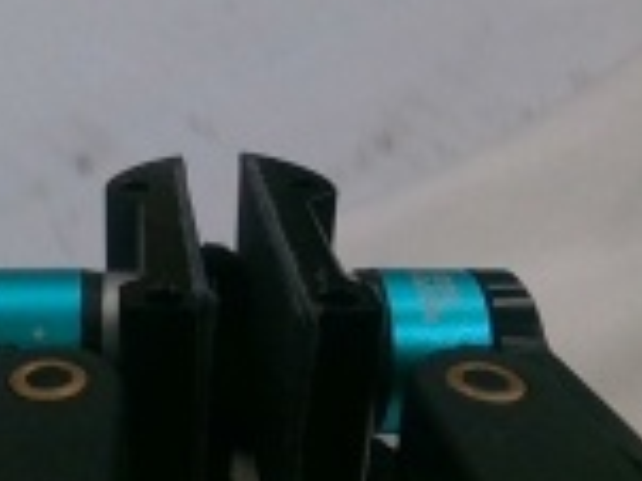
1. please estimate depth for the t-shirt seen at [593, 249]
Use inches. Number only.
8.7
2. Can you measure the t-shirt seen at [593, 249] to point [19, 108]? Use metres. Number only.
0.132
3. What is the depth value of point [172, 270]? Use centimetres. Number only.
8.6
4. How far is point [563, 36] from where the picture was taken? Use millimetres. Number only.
299
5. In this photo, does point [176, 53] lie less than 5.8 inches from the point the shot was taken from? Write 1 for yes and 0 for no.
0
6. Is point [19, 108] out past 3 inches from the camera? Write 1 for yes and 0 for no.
1
